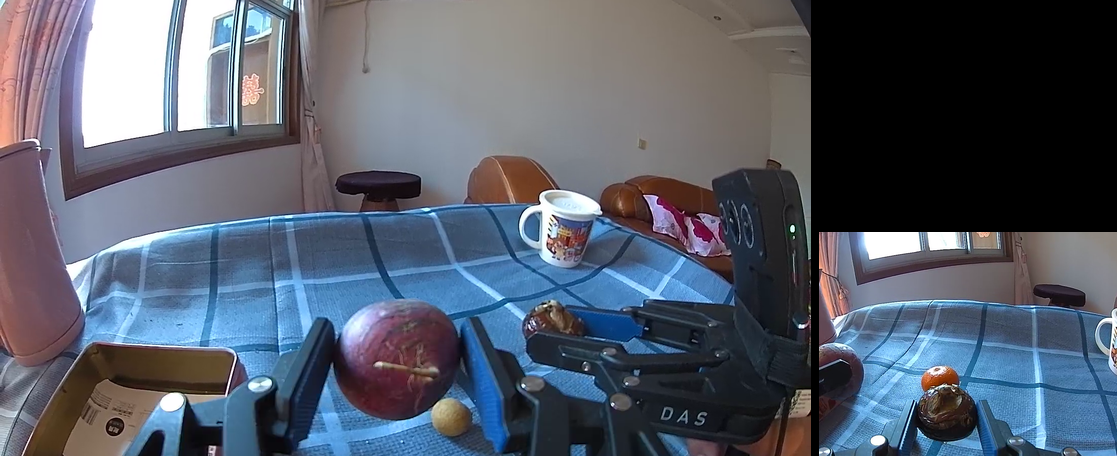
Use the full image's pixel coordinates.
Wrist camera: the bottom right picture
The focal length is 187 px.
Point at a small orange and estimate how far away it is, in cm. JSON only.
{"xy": [940, 378], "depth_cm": 22.3}
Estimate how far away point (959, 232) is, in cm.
156.1
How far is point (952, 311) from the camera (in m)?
0.402
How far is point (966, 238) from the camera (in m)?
1.585
